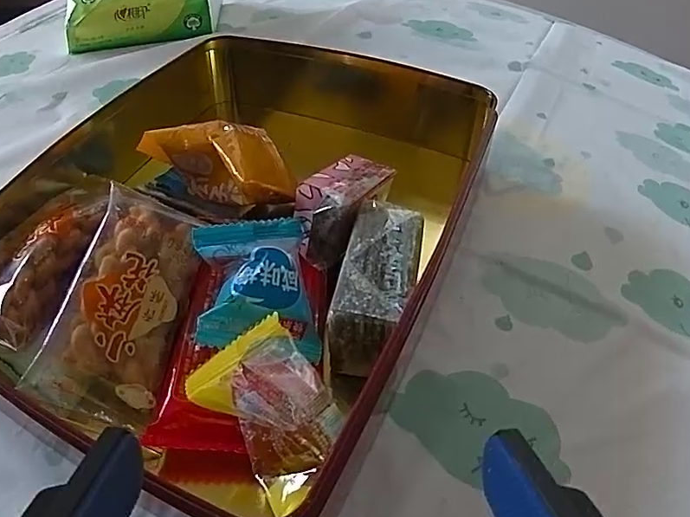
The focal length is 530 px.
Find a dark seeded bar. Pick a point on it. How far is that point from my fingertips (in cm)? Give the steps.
Where the fingertips would meet: at (313, 433), depth ≈ 12.9 cm
Dark seeded bar: at (375, 277), depth ≈ 18.1 cm
Forward = object depth − fingertip depth = 18.1 − 12.9 = 5.2 cm
Right of the fingertips ≈ 2.1 cm
Down from the fingertips ≈ -4.0 cm
Straight-line distance = √(forward² + right² + down²) = √(5.2² + 2.1² + (-4.0)²) = 6.9 cm
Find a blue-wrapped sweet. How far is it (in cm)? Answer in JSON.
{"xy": [254, 284], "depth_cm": 17.5}
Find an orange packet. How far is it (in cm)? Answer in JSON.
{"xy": [225, 164], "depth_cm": 21.4}
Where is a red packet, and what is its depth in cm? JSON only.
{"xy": [187, 423], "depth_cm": 16.7}
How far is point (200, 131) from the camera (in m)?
0.219
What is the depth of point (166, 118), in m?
0.290
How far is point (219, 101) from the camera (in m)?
0.324
